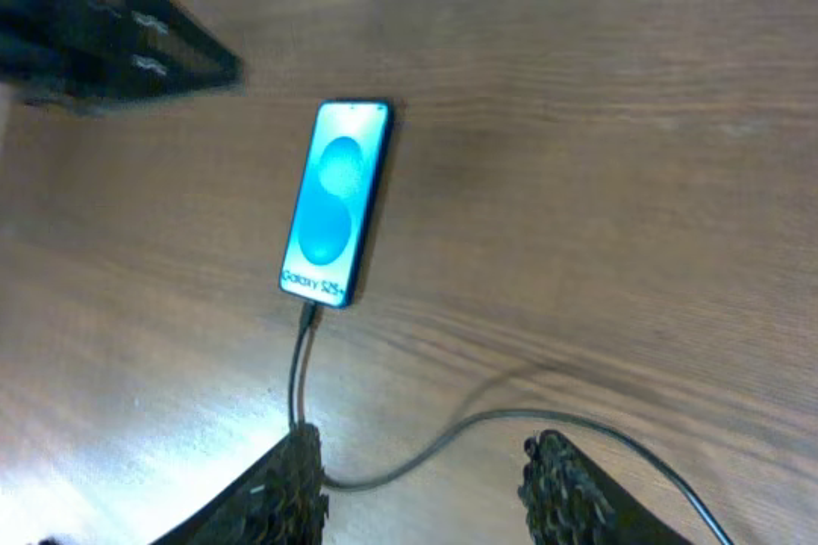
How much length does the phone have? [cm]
15.7 centimetres
